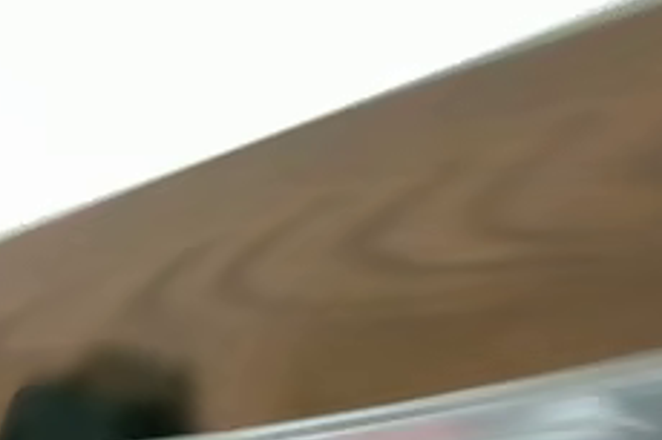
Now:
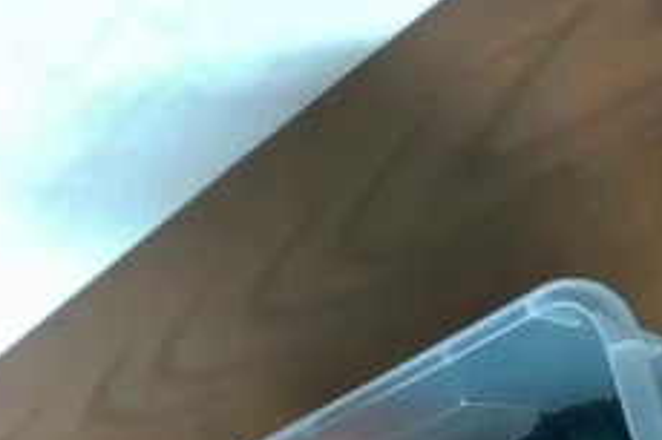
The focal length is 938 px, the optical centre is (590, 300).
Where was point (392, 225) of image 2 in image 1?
[538, 209]
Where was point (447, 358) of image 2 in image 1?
[661, 373]
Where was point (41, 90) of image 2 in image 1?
out of view
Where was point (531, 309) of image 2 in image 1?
out of view
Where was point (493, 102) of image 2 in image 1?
out of view
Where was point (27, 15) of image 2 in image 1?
out of view
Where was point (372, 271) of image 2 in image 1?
[503, 249]
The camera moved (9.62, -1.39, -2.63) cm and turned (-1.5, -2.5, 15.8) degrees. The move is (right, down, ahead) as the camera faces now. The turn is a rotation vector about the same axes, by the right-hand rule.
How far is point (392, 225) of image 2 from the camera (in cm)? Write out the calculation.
In image 1: (538, 209)
Lens distortion: small
Without the rotation = (538, 209) rotated by (1.5, 2.5, -15.8) degrees = (552, 197)
Parallax in x = 552 − 392 = 160 px
Pixels from centre = 552 − 590 = -38 px
Depth = (focal length × move right − pixels from centre × move ahead) / parallax = (938 × 9.62 − (-38) × (-2.63)) / 160 = (9023.56 − 99.94) / 160 = 8923.62 / 160 = 55.8 cm
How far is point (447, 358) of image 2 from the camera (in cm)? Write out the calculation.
In image 1: (661, 373)
Lens distortion: small
Without the rotation = (661, 373) rotated by (1.5, 2.5, -15.8) degrees = (716, 321)
Parallax in x = 716 − 447 = 269 px
Pixels from centre = 716 − 590 = 126 px
Depth = (focal length × move right − pixels from centre × move ahead) / parallax = (938 × 9.62 − 126 × (-2.63)) / 269 = (9023.56 − (-331.38)) / 269 = 9354.94 / 269 = 34.8 cm
